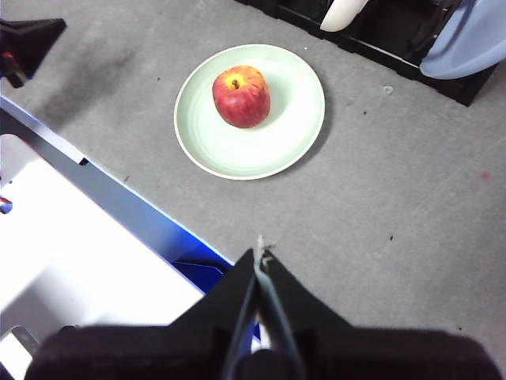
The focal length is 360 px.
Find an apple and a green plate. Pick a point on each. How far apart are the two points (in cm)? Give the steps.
Apple: pixel (241, 95), depth ≈ 41.9 cm
Green plate: pixel (231, 152), depth ≈ 46.7 cm
Difference in the image plane ≈ 6.4 cm
Depth difference = 46.7 − 41.9 = 4.8 cm
Distance = √(difference in the image plane² + depth difference²) = √(6.4² + 4.8²) = 8.0 cm
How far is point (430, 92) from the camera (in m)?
0.46
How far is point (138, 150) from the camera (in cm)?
49.4
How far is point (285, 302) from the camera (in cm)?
8.9
